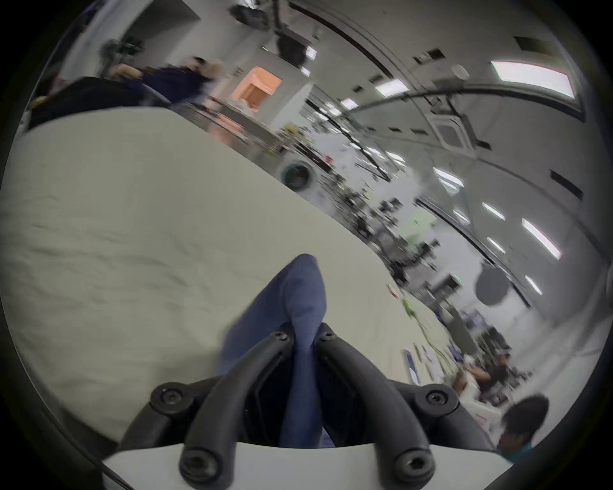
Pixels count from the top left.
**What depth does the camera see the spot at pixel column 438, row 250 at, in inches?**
Somewhere near 156.7 inches.

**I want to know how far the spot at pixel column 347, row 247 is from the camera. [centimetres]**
Its depth is about 102.2 centimetres.

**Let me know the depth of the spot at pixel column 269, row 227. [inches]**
22.4 inches.

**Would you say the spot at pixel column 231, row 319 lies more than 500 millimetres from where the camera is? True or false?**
false

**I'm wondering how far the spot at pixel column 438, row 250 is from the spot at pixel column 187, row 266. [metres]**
About 5.221 metres.

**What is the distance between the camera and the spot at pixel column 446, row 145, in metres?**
It's roughly 2.989 metres from the lens.

